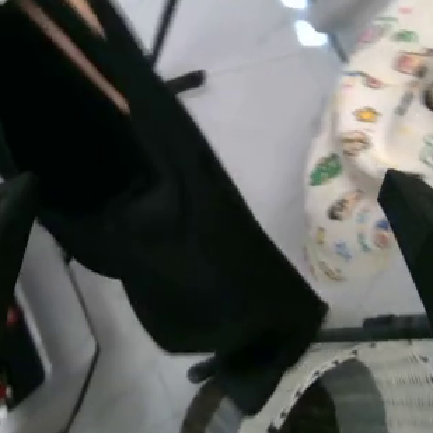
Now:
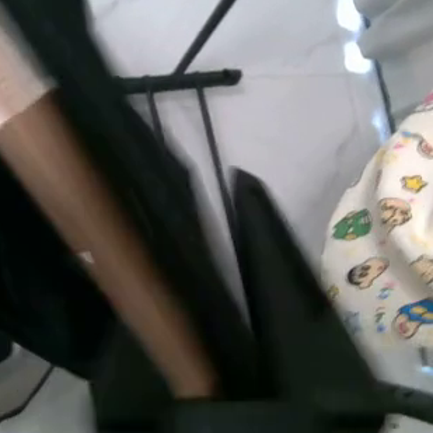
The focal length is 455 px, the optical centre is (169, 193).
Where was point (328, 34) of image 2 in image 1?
[278, 18]
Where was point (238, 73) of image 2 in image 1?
[202, 73]
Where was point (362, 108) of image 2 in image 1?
[326, 79]
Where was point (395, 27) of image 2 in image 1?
out of view
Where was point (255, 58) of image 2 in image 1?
[215, 56]
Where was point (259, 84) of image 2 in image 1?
[224, 80]
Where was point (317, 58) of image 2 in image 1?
[272, 42]
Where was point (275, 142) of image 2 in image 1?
[251, 129]
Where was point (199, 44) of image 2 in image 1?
[155, 52]
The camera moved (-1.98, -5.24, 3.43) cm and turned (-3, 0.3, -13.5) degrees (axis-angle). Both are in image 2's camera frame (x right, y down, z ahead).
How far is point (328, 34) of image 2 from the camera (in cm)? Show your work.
Match in image 1: (278, 18)
Lens distortion: small
Corrected for the turn = (278, 18) rotated by (3, -0.3, 13.5) degrees = (319, 21)
Parallax in y = 21 - 34 = -13 px
Pixels from centre = 21 - 193 = -172 px
Depth = (focal length * move down - pixels from centre * move ahead) / parallax = (455 * (-5.24) - (-172) * 3.43) / (-13) = (-2384.2 - (-589.96)) / (-13) = -1794.24 / (-13) = 138.0 cm
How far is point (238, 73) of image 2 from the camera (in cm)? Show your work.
Match in image 1: (202, 73)
Lens distortion: small
Corrected for the turn = (202, 73) rotated by (3, -0.3, 13.5) degrees = (230, 58)
Parallax in y = 58 - 73 = -15 px
Pixels from centre = 58 - 193 = -135 px
Depth = (focal length * move down - pixels from centre * move ahead) / parallax = (455 * (-5.24) - (-135) * 3.43) / (-15) = (-2384.2 - (-463.05)) / (-15) = -1921.15 / (-15) = 128.1 cm
